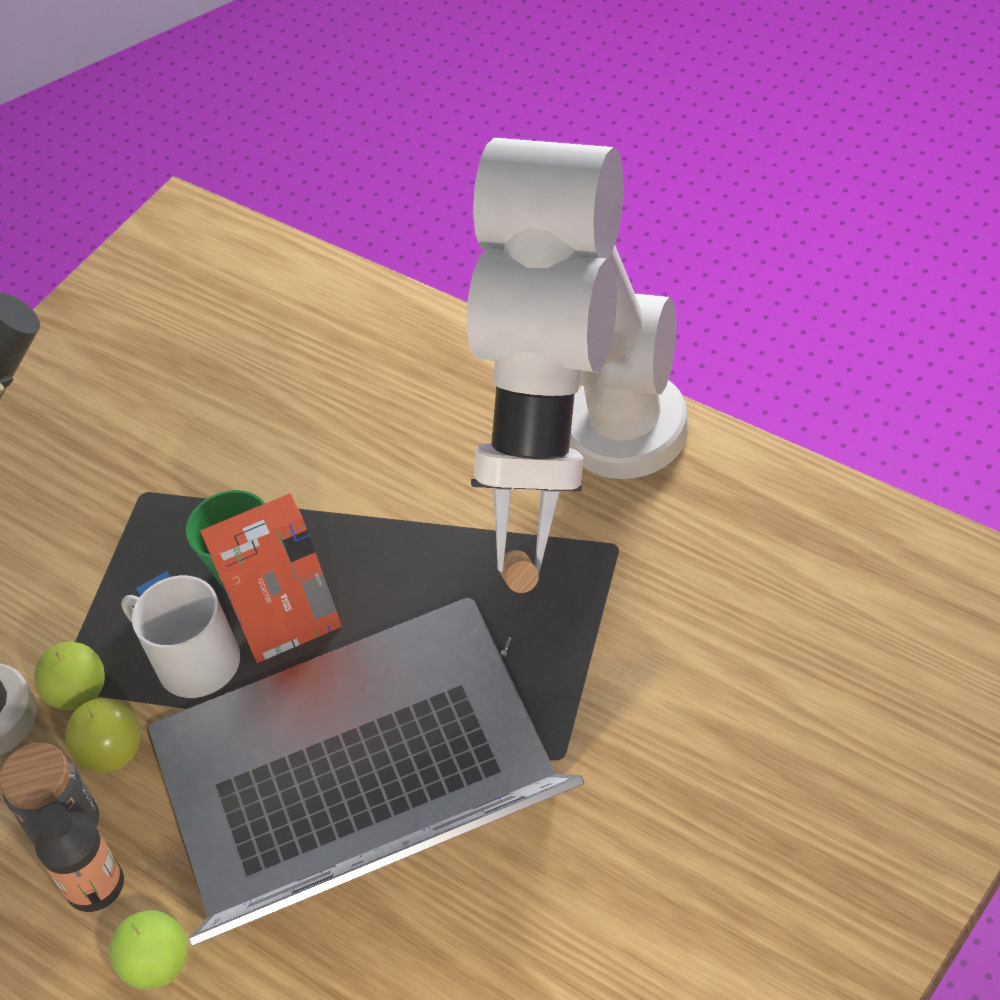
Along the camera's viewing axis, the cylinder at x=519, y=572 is 6.1 feet out.
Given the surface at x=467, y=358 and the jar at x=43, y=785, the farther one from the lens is the surface at x=467, y=358.
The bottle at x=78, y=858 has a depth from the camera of 6.2 feet.
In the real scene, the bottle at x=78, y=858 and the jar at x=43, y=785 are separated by 0.3 feet, point to point.
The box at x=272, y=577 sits 6.7 feet from the camera.
